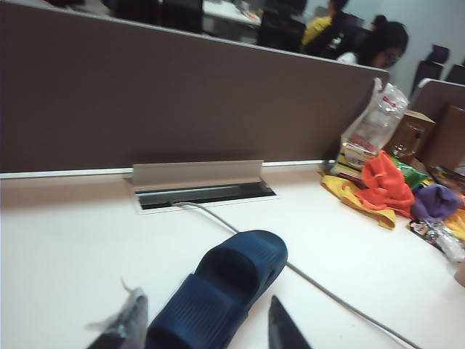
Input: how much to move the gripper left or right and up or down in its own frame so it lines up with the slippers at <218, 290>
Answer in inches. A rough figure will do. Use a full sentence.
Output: The sideways and vertical offset from the gripper's axis to the slippers at <218, 290> is 1 in left and 12 in down.
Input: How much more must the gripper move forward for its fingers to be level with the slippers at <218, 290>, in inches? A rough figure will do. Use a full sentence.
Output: The axial distance from the jaws to the slippers at <218, 290> is 11 in.
